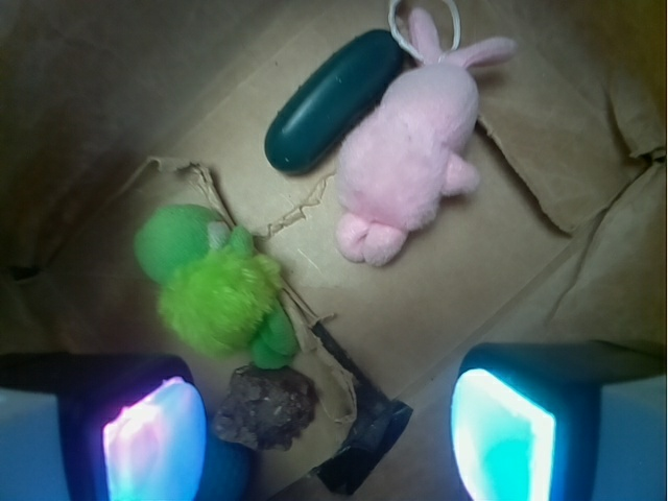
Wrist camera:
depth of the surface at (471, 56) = 121 millimetres.
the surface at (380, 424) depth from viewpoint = 145 millimetres.
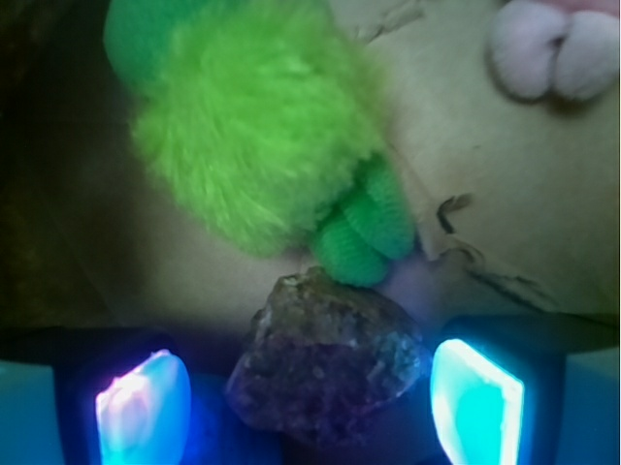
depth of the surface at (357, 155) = 50 millimetres.
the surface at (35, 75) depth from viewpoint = 91 millimetres.
